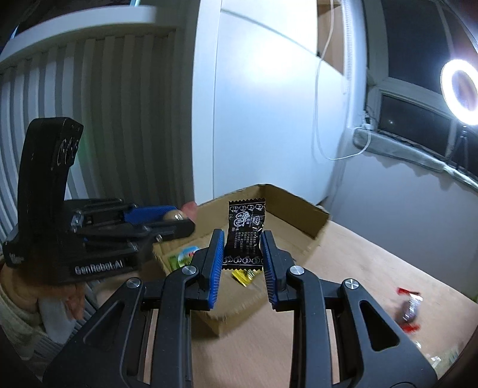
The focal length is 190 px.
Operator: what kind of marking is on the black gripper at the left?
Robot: it has white lettering printed on its side.
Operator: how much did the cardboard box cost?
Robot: can't tell from the photo
Operator: What is the distance between the camera and the object at 182,256? Answer in millimetres. Just the number.
Robot: 238
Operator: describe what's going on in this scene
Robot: a black gripper is holding a dark packet above a light table, with an open cardboard box just behind it. another black gripper reaches in from the left with a hand near it, and a few colourful packets lie on the right side of the table. there are windows and a glowing ring light in the background.
